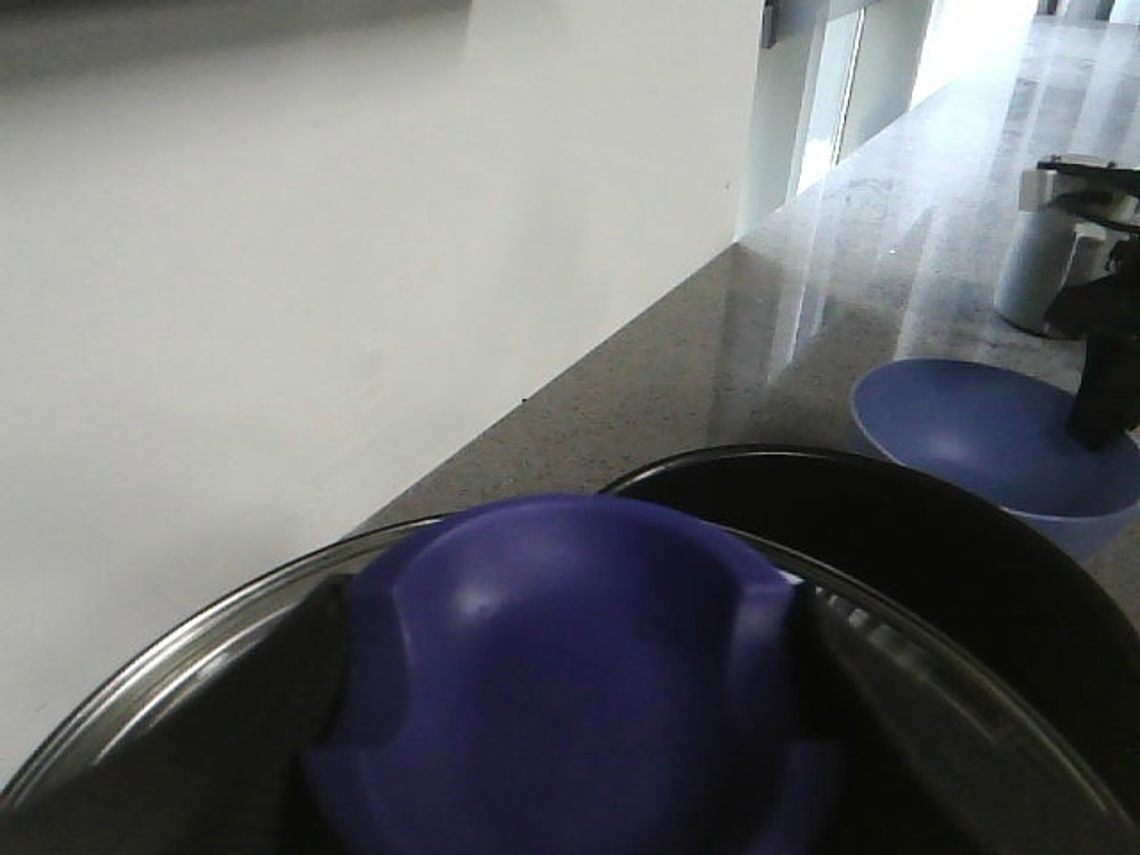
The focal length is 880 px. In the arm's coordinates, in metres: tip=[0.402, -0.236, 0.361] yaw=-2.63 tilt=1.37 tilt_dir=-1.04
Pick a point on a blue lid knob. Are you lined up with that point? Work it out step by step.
Blue lid knob: pixel (561, 686)
Going straight down, the gripper lands at: (567, 641)
Offset right in the image: about 0.000 m
Offset up in the image: about -0.017 m
Image right, in the arm's axes = (cos(yaw), sin(yaw)) = (cos(-2.63), sin(-2.63)) = (-0.872, -0.490)
Image up, in the arm's axes = (-sin(yaw), cos(yaw)) = (0.490, -0.872)
Move = offset right * image right + offset up * image up = 0.000 * (-0.872, -0.490) + (-0.017) * (0.490, -0.872) = (-0.008, 0.015) m
New position = tip + move = (0.402, -0.236) + (-0.008, 0.015) = (0.394, -0.221) m
Distance to move = sqrt((-0.008)^2 + 0.015^2) = 0.017 m
Lined up (within 0.02 m)? 0.017 < 0.02, so yes
